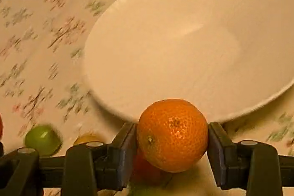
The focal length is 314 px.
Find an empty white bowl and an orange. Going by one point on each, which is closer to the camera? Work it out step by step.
Empty white bowl: pixel (203, 41), depth ≈ 30.7 cm
Orange: pixel (172, 135), depth ≈ 13.3 cm
Compare the depths: 13.3 < 30.7
Answer: orange
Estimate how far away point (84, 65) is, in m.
0.268
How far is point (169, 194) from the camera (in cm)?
20.4
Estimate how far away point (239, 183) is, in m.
0.098
